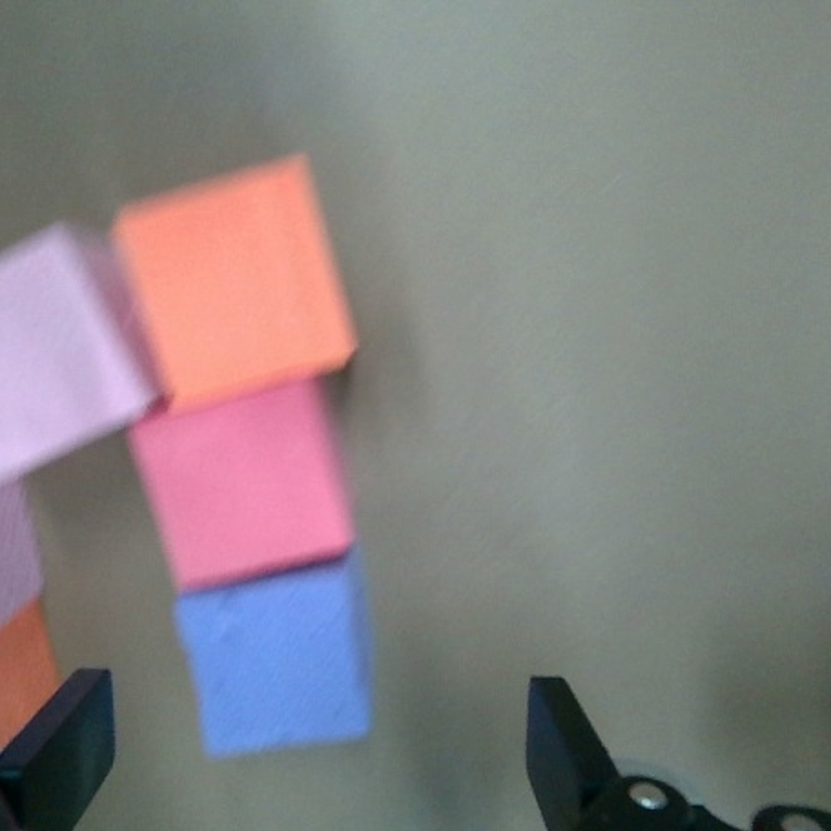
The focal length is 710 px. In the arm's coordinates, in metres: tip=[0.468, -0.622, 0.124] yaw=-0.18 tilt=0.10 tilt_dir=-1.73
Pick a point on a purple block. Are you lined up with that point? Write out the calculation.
Purple block: pixel (26, 345)
Going straight down, the gripper lands at: (334, 593)
Offset right in the image ~ -0.093 m
Offset up in the image ~ 0.084 m
Image right, in the arm's axes = (cos(yaw), sin(yaw)) = (cos(-0.18), sin(-0.18)) = (0.984, -0.179)
Image up, in the arm's axes = (-sin(yaw), cos(yaw)) = (0.179, 0.984)
Move = offset right * image right + offset up * image up = -0.093 * (0.984, -0.179) + 0.084 * (0.179, 0.984) = (-0.076, 0.099) m
Target = tip + move = (0.468, -0.622) + (-0.076, 0.099) = (0.392, -0.523) m
Distance to move = sqrt((-0.076)**2 + 0.099**2) = 0.125 m
Lined up (within 0.02 m)? 0.125 >= 0.02, so no
